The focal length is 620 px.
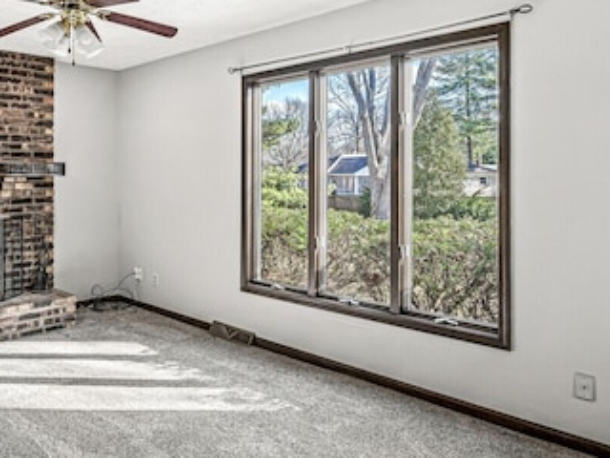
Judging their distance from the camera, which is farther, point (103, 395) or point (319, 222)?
point (319, 222)

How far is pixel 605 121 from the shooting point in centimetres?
319

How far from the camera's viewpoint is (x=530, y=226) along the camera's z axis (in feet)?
11.4

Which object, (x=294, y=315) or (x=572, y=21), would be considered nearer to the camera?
(x=572, y=21)

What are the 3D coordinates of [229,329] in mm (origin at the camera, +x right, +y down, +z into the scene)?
(-623, 798, 5026)

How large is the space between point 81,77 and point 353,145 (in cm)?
296

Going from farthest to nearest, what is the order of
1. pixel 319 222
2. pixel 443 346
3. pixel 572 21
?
pixel 319 222, pixel 443 346, pixel 572 21

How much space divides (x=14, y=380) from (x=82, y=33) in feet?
7.34

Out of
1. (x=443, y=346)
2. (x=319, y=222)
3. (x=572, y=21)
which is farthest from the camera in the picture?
(x=319, y=222)

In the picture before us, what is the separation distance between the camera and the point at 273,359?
4.53 meters

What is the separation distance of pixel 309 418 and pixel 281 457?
1.63 feet

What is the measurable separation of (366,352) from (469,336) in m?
0.72

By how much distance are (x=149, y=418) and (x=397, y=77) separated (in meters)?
2.48

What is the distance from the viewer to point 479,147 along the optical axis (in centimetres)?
369

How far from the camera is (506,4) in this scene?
11.3 ft

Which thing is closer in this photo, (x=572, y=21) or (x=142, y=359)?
(x=572, y=21)

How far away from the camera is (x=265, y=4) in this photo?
12.9 ft

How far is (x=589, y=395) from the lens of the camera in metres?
3.33

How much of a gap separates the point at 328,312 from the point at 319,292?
0.19 m

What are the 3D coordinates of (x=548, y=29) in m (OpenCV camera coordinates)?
(1.18, -1.00, 3.31)

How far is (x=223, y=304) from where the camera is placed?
16.8 feet

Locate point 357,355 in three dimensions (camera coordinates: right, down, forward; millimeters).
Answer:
(308, 812, 4239)

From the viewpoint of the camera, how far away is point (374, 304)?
13.8ft
